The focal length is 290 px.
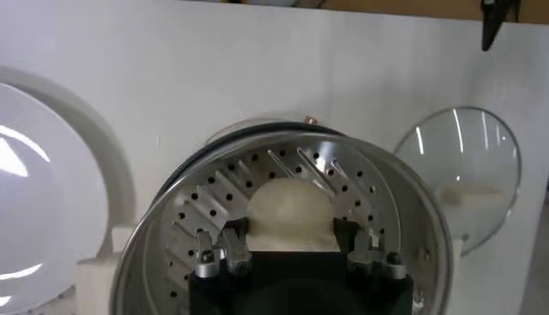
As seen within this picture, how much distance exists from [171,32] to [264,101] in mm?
154

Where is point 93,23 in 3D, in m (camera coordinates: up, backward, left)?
(0.173, -0.354, 0.232)

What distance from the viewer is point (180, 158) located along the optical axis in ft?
1.348

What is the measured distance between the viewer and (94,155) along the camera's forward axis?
38.5cm

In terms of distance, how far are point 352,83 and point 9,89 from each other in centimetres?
44.8

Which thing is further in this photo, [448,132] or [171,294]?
[448,132]

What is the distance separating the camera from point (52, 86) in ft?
1.178

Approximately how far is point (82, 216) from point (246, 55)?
12.54 inches

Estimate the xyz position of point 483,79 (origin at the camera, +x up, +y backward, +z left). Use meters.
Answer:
(0.141, -0.487, -0.355)

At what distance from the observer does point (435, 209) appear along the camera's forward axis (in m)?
0.255

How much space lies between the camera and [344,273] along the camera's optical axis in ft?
0.489

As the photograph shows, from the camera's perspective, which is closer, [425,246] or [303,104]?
[425,246]

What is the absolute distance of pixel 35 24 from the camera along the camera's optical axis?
0.343m

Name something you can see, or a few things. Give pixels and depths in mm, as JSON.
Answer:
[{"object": "tray", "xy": [197, 205], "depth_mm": 273}]

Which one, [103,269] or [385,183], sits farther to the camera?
[385,183]

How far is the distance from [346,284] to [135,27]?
0.391 m

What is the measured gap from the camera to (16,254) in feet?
1.270

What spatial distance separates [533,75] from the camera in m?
0.506
